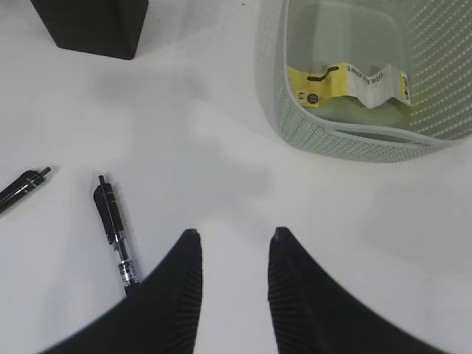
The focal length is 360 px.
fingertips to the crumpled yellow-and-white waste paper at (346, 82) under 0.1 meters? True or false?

false

